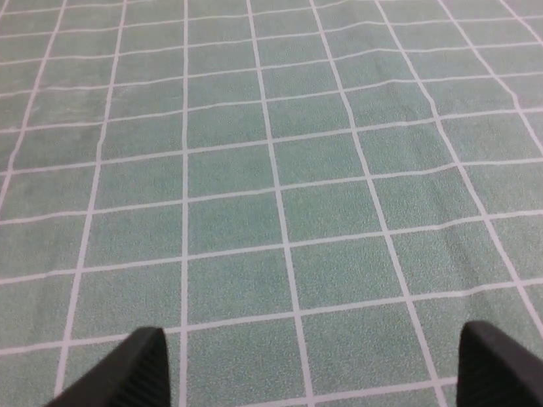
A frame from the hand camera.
Q: I'd like the distance from the camera to the point at [462, 234].
A: 27.6 centimeters
Q: Quick one: depth of the point at [283, 347]?
A: 23.9 centimeters
Q: I need to know: is the point at [171, 219] over 61 centimeters from the camera? Reply YES or NO.
A: NO
Q: Give me the direct distance from the point at [21, 375] to the point at [283, 347].
A: 10.5 centimeters
